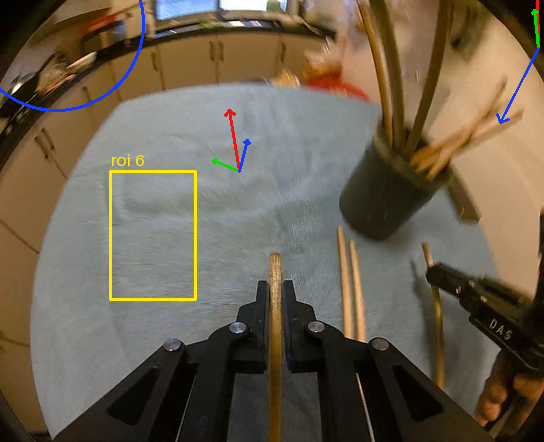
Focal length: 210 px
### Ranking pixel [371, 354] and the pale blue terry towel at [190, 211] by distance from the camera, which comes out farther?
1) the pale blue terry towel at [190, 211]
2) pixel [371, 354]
1)

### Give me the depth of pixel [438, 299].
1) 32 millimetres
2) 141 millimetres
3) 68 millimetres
2)

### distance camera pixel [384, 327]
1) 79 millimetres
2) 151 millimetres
2)

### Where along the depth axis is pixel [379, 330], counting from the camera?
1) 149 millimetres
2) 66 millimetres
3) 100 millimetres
1)

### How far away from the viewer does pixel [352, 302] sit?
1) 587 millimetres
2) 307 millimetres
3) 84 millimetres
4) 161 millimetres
4)

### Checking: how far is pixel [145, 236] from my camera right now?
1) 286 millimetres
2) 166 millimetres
2)

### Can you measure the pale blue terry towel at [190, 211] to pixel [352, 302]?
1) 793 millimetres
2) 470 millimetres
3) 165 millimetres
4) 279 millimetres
3)

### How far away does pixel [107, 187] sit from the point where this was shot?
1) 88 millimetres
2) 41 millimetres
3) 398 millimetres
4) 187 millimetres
4)

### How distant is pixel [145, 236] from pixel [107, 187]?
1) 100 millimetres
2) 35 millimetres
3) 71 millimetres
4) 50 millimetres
1)

